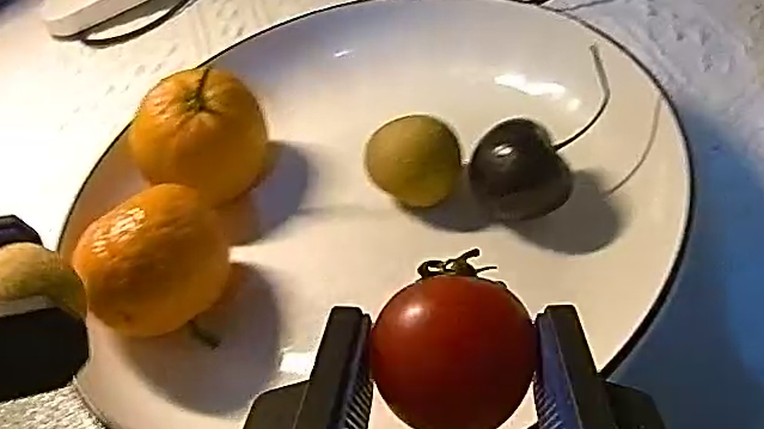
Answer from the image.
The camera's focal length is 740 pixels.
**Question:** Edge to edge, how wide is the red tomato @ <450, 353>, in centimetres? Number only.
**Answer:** 2.6

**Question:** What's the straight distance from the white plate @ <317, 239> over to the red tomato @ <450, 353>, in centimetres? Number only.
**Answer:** 10.8

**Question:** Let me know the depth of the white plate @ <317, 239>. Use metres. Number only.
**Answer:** 0.209

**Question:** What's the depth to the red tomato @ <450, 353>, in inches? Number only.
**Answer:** 4.2

